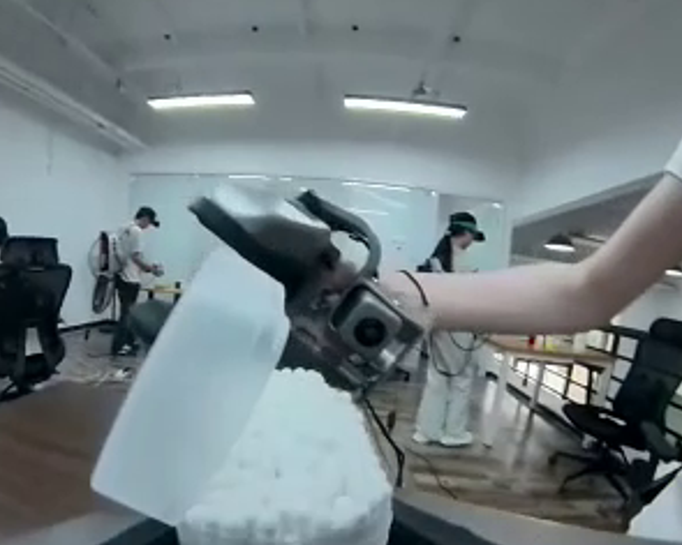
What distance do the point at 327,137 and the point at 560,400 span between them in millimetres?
4078

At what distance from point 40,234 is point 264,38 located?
125.56 inches

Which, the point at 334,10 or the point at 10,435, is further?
the point at 334,10

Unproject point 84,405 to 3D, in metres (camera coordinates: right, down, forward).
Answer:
(-0.515, 0.261, 0.554)

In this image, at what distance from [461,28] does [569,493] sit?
3.959 metres

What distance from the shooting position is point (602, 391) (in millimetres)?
2361

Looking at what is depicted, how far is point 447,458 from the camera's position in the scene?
2024mm

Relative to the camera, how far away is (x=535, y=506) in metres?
1.518

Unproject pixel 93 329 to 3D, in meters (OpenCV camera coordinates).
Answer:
(-3.086, 0.649, 3.667)

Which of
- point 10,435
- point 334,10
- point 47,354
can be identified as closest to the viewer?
point 10,435

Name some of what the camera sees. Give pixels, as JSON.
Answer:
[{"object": "cotton swab container", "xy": [280, 532]}]

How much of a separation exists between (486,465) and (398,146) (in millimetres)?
3781

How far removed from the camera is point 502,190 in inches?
177.61

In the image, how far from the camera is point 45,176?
293.0 cm

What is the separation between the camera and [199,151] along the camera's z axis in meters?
4.384

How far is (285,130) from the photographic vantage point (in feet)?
14.577

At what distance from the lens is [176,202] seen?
14.219ft

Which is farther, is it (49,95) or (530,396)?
(530,396)
